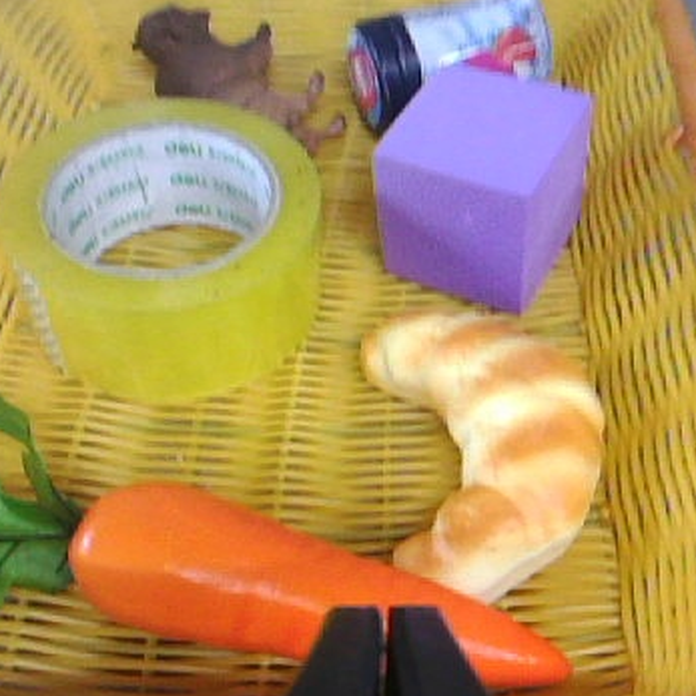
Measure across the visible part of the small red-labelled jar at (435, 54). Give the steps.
Actual size ≈ 8.3 cm
Opposite edges: (352, 83), (546, 18)
Size in pixels = sqrt((546 - 352)^2 + (83 - 18)^2) = 205 px
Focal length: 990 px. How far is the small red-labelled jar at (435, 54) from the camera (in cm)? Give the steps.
Depth = focal length * actual size / size in pixels = 990 * 8.3 / 205 = 40.1 cm
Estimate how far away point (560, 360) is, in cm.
30.5
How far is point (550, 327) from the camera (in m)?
0.361
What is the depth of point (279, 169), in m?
0.347
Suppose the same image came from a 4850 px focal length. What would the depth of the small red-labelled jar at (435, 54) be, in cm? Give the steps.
Depth = focal length * actual size / size in pixels = 4850 * 8.3 / 205 = 196.4 cm
